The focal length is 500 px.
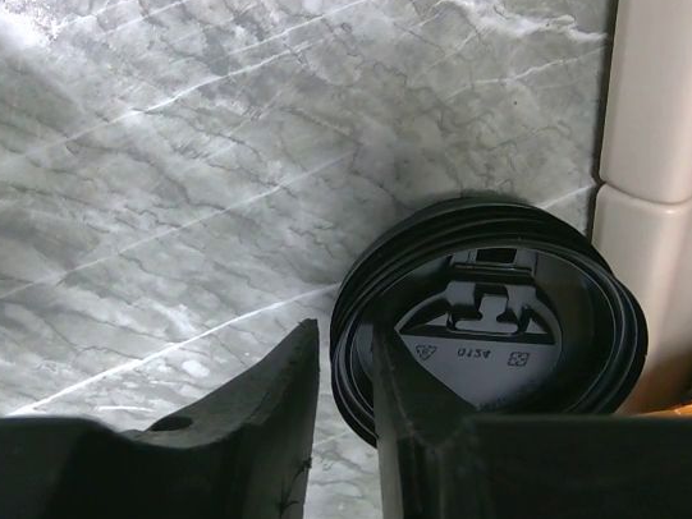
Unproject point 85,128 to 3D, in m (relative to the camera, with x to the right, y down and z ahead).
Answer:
(-0.068, -0.034, 0.133)

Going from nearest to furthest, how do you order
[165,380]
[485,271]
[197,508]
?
1. [197,508]
2. [485,271]
3. [165,380]

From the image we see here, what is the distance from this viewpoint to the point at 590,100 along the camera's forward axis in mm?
151

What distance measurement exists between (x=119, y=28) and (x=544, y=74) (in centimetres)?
11.4

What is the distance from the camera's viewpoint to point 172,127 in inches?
5.39

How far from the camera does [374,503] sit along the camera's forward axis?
24.5cm

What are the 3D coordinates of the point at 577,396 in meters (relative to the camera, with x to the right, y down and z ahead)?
(0.077, 0.046, 0.163)

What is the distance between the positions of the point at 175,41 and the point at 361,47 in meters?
0.047

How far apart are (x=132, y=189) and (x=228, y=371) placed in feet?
0.247

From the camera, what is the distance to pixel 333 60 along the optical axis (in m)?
0.134

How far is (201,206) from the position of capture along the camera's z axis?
0.492 ft

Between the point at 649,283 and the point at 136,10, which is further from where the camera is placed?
the point at 649,283

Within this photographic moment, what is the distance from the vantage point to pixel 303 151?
5.74 inches

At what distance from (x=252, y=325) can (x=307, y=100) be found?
0.260ft

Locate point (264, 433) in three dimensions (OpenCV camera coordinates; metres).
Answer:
(-0.012, 0.027, 0.076)

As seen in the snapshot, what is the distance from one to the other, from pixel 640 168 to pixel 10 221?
0.594 feet

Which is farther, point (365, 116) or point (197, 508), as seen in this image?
point (365, 116)

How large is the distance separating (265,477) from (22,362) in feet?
0.431

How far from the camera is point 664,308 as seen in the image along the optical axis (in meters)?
0.164

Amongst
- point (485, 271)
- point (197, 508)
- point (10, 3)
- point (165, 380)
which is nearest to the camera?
point (197, 508)

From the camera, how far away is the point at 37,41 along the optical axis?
12.2 cm

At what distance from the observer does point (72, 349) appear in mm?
169
